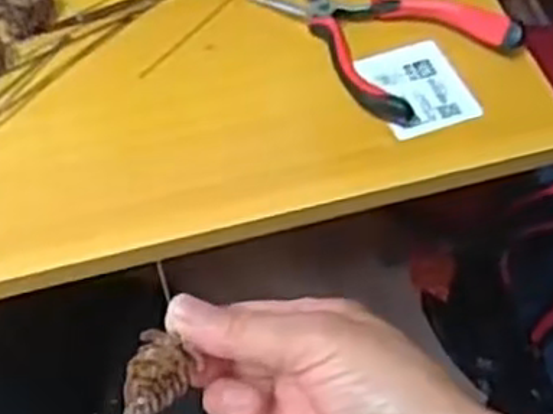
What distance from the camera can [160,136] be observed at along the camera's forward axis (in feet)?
1.62

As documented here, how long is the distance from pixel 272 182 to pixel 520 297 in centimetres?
51.4

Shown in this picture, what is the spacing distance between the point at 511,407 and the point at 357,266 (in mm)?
242

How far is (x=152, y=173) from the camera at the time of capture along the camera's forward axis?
479 mm

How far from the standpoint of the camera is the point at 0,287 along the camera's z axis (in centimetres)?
43.9

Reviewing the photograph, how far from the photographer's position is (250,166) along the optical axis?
47.9cm

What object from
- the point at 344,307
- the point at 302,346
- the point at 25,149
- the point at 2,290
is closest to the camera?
the point at 302,346

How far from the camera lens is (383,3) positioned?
529 millimetres

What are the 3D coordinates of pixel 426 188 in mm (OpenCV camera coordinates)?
(73, -9, 464)

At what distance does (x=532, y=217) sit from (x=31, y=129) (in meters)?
0.57

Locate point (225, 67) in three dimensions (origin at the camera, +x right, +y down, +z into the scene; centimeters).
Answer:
(-2.8, -7.6, 51.6)

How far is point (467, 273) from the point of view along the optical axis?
976 mm

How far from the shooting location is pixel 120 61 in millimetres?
519

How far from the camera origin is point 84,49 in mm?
522

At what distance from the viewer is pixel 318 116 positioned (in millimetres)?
492

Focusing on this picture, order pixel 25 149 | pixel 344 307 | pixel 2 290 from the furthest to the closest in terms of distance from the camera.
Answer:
pixel 25 149 → pixel 2 290 → pixel 344 307

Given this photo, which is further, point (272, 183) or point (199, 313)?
point (272, 183)

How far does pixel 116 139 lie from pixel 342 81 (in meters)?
0.12

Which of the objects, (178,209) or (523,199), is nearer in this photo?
(178,209)

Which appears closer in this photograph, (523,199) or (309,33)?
(309,33)

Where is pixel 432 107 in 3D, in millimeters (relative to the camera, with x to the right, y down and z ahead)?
(81, -52, 499)

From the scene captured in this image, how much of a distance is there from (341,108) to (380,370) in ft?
0.63

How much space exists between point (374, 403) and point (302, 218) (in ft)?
0.51
